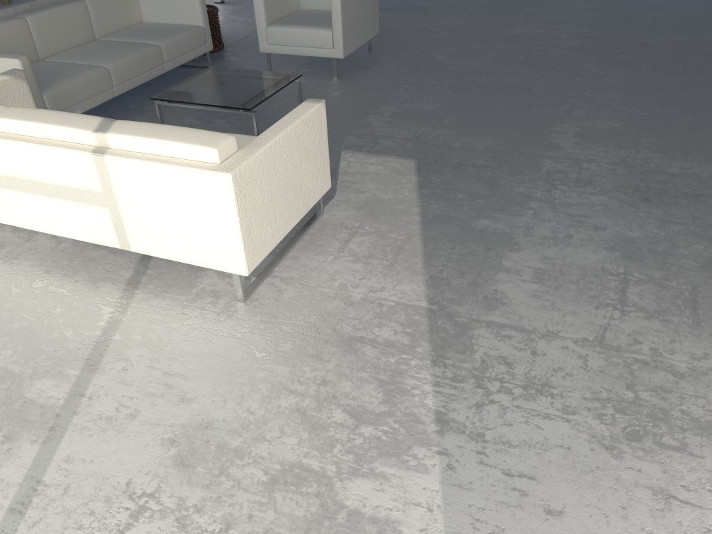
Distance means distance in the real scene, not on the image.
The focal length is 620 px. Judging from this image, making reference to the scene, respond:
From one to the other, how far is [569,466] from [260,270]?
4.88 ft

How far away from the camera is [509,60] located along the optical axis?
510 centimetres

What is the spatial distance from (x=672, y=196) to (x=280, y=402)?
2.26 metres

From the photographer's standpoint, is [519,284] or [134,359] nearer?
[134,359]

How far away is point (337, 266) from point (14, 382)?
51.4 inches

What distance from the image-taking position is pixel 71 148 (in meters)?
2.40

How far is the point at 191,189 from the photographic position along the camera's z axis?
88.7 inches

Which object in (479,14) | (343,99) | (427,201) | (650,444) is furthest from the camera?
(479,14)

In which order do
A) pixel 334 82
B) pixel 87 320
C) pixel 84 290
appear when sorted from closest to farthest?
pixel 87 320, pixel 84 290, pixel 334 82

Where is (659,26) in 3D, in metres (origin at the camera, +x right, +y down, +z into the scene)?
(2.84, -2.25, 5.76)

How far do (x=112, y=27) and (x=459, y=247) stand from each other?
366 cm

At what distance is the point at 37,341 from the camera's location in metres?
2.37

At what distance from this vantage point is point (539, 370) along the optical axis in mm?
2123

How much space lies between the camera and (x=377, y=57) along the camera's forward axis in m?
5.32

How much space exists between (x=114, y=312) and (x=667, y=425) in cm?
205

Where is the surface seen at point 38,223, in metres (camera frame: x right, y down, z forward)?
(-1.40, -0.19, 2.72)

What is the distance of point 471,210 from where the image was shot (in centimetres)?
306

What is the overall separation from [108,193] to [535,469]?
1853mm

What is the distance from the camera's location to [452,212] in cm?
305

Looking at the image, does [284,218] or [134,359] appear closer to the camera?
[134,359]

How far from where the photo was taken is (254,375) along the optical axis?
216 cm

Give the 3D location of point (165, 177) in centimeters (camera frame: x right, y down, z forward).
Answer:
(-70, -33, 227)

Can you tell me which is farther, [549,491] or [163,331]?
[163,331]
